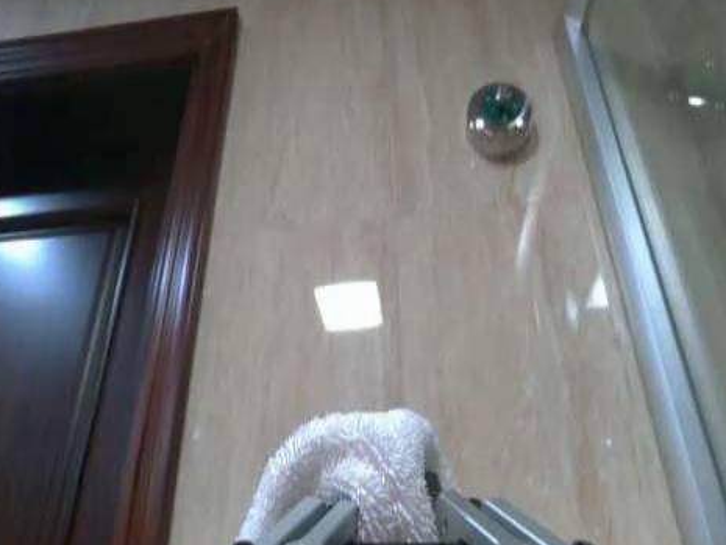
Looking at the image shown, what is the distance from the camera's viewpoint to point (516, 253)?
597mm

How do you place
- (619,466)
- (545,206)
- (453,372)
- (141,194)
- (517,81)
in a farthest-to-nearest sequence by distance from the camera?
(141,194)
(517,81)
(545,206)
(453,372)
(619,466)

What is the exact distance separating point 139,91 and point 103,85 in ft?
0.196

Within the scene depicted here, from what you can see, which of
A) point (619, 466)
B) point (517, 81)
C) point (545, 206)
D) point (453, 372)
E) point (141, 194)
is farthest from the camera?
point (141, 194)

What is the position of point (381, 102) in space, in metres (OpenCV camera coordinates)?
(0.028, -0.187, 0.763)

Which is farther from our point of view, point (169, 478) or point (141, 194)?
point (141, 194)

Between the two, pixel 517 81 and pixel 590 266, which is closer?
pixel 590 266

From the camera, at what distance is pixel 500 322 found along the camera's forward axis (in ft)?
1.826

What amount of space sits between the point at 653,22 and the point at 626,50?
51 mm

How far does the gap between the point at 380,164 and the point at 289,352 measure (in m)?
0.242

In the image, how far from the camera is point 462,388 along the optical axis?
1.730ft

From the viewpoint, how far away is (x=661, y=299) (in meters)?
0.519

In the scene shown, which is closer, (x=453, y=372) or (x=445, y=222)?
(x=453, y=372)

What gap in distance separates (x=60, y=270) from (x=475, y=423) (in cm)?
67.9

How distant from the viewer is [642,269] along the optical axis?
1.785 ft

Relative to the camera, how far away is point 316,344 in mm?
579

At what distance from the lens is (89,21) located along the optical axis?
969 mm

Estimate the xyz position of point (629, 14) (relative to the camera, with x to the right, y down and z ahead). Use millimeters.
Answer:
(363, -262, 703)

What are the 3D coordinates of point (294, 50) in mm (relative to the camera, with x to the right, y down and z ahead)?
(-112, -271, 853)

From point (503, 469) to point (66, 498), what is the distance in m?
0.534

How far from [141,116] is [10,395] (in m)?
0.394

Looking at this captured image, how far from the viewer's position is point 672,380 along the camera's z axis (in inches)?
19.12

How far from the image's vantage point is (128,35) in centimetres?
89.5
